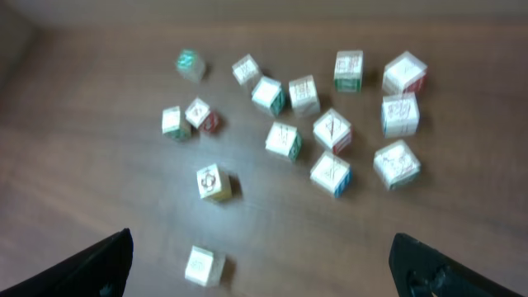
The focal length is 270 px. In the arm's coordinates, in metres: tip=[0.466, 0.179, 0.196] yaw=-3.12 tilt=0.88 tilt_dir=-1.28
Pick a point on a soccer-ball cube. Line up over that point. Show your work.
Soccer-ball cube: pixel (404, 73)
Spot straight below the gripper: (323, 256)
Error right in the image: about 0.104 m
Error up in the image: about 0.178 m
Image right, in the arm's axes = (cos(yaw), sin(yaw)) = (cos(-3.12), sin(-3.12)) = (-1.000, -0.022)
Image up, in the arm's axes = (-sin(yaw), cos(yaw)) = (0.022, -1.000)
Move = error right * image right + error up * image up = 0.104 * (-1.000, -0.022) + 0.178 * (0.022, -1.000) = (-0.100, -0.180) m
Goal = tip + move = (0.466, 0.179) + (-0.100, -0.180) = (0.366, -0.001) m
Length of the move = sqrt((-0.100)^2 + (-0.180)^2) = 0.206 m
Lined up before moving (within 0.02 m)? 0.206 >= 0.02, so no
